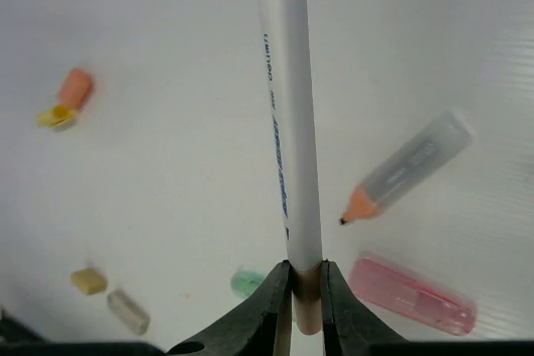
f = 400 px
how big is the pink marker at (379, 282) lengthwise
Answer:
8.6 cm
Grasp planning: width of the pink marker at (379, 282)?
Answer:
2.9 cm
How much is the width of the orange-tipped marker at (446, 136)?
Answer:
2.4 cm
